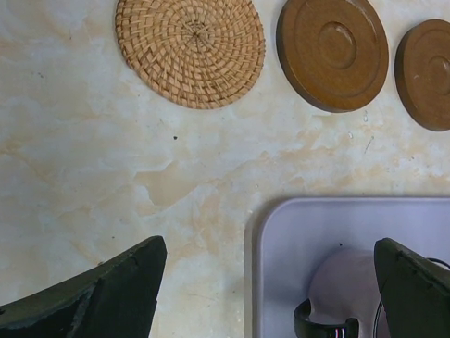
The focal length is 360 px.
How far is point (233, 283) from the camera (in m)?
0.270
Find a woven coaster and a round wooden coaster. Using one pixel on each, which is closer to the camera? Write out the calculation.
Woven coaster: pixel (190, 32), depth ≈ 25.2 cm
Round wooden coaster: pixel (331, 38), depth ≈ 30.1 cm
Comparison: 25.2 < 30.1
Closer: woven coaster
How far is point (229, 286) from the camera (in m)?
0.268
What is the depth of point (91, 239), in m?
0.229
